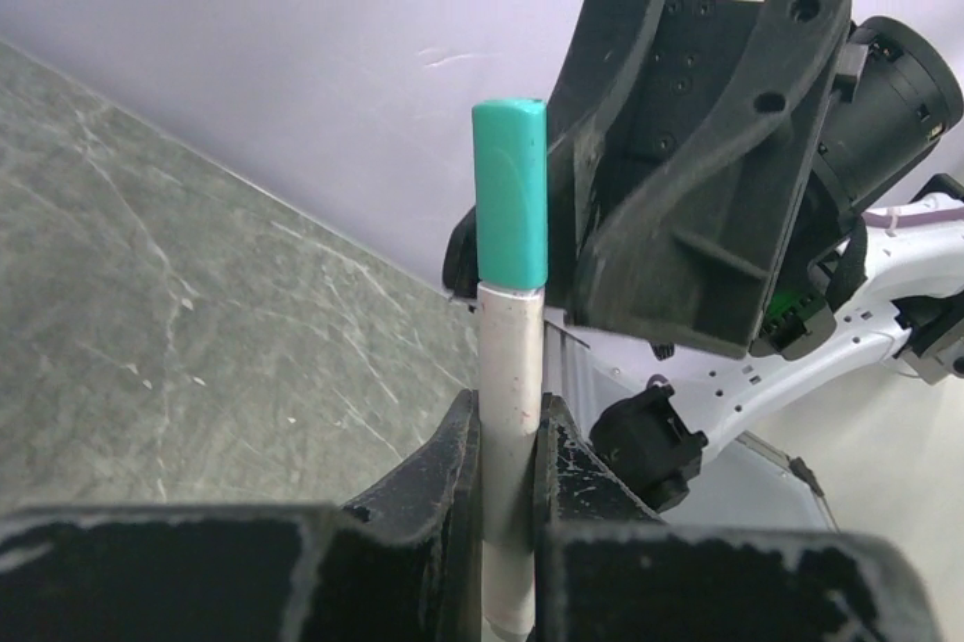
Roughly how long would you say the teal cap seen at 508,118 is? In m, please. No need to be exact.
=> 0.03
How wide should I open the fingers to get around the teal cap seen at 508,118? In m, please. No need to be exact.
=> 0.01
